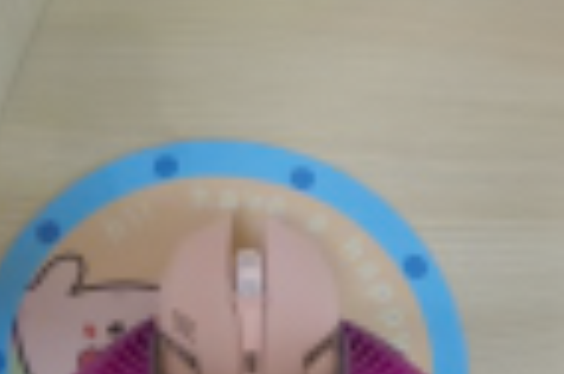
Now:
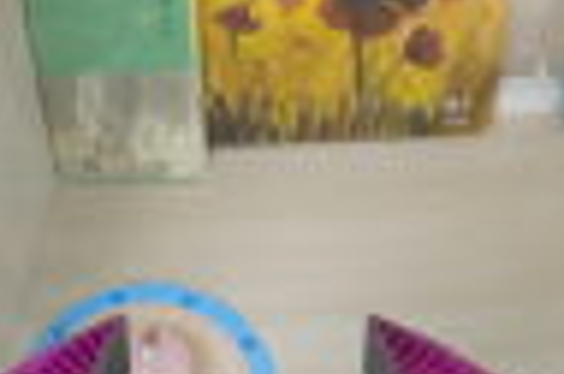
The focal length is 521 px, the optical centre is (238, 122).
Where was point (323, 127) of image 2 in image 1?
out of view
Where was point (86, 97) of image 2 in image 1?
out of view
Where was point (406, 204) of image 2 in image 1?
out of view
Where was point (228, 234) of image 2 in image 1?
[357, 65]
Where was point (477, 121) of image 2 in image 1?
out of view
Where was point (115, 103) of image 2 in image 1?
out of view
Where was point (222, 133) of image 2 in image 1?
out of view
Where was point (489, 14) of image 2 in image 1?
out of view
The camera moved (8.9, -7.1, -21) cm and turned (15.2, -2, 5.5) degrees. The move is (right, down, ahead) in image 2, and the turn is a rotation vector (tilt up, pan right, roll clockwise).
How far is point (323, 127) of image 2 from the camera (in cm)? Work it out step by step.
Same point in image 1: out of view, so can't triangulate
Estimated depth ≈ 57.5 cm
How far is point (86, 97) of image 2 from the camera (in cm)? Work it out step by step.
Same point in image 1: out of view, so can't triangulate
Estimated depth ≈ 52.4 cm
